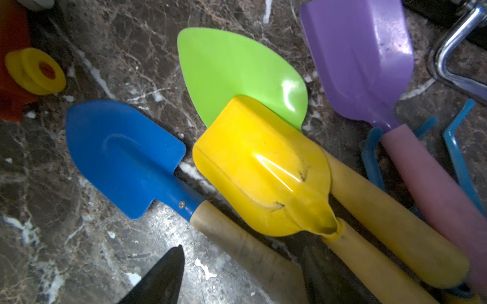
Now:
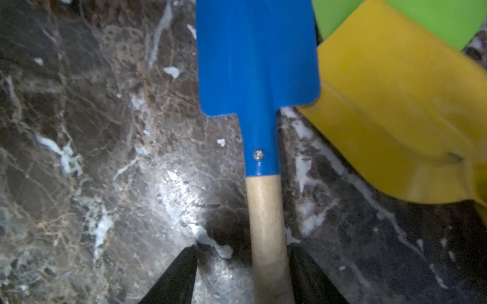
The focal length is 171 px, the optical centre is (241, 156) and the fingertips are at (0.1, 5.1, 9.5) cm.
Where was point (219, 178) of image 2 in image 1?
[148, 232]
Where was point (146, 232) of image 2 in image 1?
[92, 285]
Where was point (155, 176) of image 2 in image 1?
[98, 237]
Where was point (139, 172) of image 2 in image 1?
[85, 235]
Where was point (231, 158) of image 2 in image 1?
[156, 215]
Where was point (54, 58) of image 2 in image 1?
[21, 157]
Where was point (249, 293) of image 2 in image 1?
out of view
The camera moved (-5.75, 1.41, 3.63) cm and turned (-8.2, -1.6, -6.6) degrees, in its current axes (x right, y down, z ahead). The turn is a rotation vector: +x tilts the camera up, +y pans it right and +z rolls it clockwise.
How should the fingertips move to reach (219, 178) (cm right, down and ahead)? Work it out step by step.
Same point in image 1: (148, 232)
Lens distortion: small
Corrected for the turn = (148, 232) rotated by (8.2, 1.6, 6.6) degrees = (152, 193)
Shift in x = 152 - 219 = -67 px
Pixels from centre = 152 - 241 = -89 px
Depth = (focal length × move right - pixels from centre × move ahead) / shift = (171 × (-5.75) - (-89) × 3.63) / (-67) = (-983.25 - (-323.07)) / (-67) = -660.18 / (-67) = 9.9 cm
Right of the camera = (x - centre x) × depth / focal length = (219 - 241) × 9.9 / 171 = -1.3 cm
Down from the camera = (y - centre y) × depth / focal length = (178 - 156) × 9.9 / 171 = 1.3 cm
Offset = (right, down, depth) - fingertips = (-1.3, 1.3, 9.9) - (0.1, 5.1, 9.5) = (-1.4, -3.8, 0.4) cm
Between the fingers? no
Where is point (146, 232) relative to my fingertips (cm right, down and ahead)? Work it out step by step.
Same point in image 1: (92, 285)
Lens distortion: small
Corrected for the turn = (92, 285) rotated by (8.2, 1.6, 6.6) degrees = (101, 233)
Shift in x = 101 - 146 = -45 px
Pixels from centre = 101 - 241 = -140 px
Depth = (focal length × move right - pixels from centre × move ahead) / shift = (171 × (-5.75) - (-140) × 3.63) / (-45) = (-983.25 - (-508.2)) / (-45) = -475.05 / (-45) = 10.6 cm
Right of the camera ≈ -5.9 cm
Down from the camera ≈ 4.4 cm
Offset = (right, down, depth) - fingertips = (-5.9, 4.4, 10.6) - (0.1, 5.1, 9.5) = (-6.0, -0.7, 1.1) cm
Between the fingers? no
